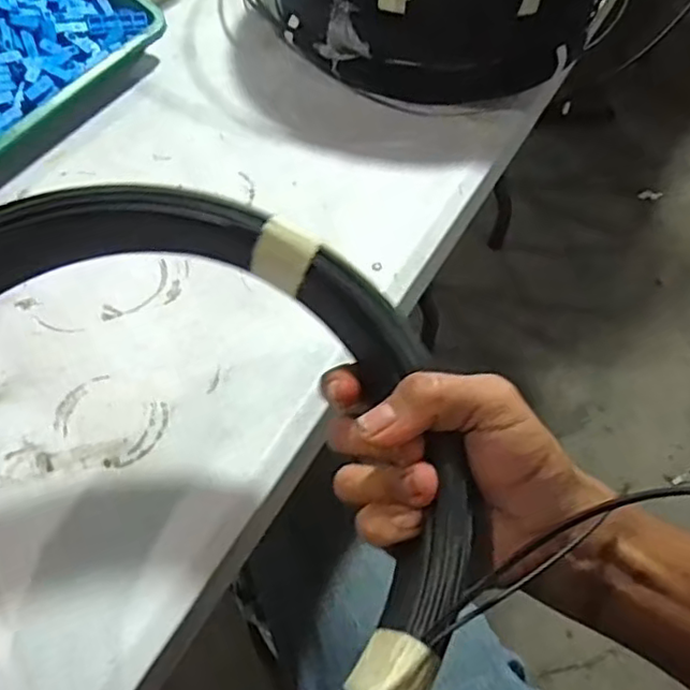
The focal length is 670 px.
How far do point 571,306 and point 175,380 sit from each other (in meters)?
1.180

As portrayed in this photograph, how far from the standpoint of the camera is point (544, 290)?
56.91 inches

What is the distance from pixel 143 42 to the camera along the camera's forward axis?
553 mm

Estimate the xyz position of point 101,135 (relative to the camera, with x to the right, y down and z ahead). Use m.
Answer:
(-0.197, -0.169, 0.524)

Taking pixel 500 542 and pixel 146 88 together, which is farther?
pixel 146 88

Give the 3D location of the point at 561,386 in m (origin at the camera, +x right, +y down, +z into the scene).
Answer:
(0.394, 0.076, 1.261)

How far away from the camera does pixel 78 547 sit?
0.342 m

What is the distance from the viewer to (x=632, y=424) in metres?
1.251

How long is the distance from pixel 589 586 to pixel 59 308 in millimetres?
345

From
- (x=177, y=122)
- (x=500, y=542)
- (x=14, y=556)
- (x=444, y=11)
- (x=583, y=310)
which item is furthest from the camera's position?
(x=583, y=310)

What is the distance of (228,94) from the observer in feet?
1.833

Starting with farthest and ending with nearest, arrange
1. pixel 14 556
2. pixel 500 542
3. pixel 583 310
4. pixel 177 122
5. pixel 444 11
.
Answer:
pixel 583 310 → pixel 177 122 → pixel 444 11 → pixel 14 556 → pixel 500 542

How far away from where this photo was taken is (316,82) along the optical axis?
1.854ft

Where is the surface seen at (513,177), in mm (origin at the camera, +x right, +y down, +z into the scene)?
(368, -371, 1505)

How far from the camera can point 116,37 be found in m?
0.546

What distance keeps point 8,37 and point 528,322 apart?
1.161 meters

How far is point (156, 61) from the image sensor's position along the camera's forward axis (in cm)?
58.6

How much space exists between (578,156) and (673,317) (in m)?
0.407

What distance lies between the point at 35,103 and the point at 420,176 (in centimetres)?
30.1

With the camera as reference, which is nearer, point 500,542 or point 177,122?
point 500,542

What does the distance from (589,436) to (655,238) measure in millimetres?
486

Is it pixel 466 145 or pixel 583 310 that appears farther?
pixel 583 310

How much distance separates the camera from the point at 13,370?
39.8 cm
